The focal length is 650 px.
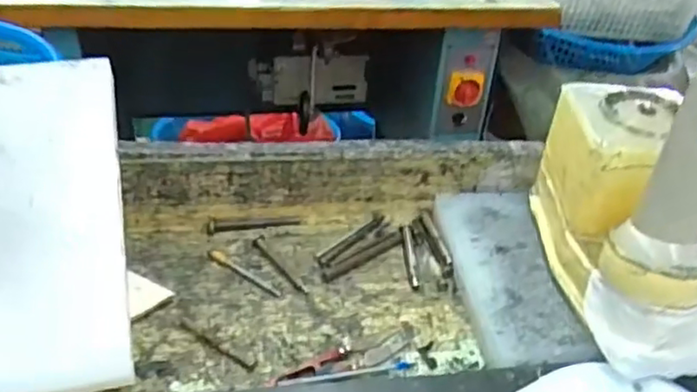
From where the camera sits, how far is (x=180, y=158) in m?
0.56

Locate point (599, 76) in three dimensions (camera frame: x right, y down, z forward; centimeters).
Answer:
(53.6, -25.4, 139.4)

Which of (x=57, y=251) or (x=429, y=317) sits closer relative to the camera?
(x=57, y=251)

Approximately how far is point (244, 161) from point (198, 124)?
4.391 ft

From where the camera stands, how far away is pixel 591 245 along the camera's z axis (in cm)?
49.8

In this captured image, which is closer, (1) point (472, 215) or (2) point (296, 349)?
(2) point (296, 349)

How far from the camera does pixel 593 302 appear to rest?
0.47 metres

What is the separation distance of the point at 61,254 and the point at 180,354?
11.2cm

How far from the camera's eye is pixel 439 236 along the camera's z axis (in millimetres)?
590

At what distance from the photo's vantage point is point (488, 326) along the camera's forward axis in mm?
486

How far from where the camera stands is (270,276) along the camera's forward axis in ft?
1.80

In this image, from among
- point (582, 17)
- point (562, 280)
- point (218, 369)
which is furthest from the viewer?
point (582, 17)

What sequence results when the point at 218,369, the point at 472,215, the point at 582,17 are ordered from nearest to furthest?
the point at 218,369
the point at 472,215
the point at 582,17

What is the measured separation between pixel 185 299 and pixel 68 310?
93 millimetres

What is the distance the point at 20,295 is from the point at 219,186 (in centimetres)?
18.9

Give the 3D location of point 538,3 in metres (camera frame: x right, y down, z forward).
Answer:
(0.359, -0.362, 1.232)

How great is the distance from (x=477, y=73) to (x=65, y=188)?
3.221 feet

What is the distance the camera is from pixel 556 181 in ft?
1.77

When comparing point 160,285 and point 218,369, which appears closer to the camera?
point 218,369

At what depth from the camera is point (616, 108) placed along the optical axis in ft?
1.66

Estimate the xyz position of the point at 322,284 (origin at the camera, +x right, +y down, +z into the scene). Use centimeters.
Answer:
(-2.1, 7.3, 54.4)

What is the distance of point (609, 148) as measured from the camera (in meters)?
0.47

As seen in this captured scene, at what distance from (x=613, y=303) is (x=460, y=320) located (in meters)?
0.12
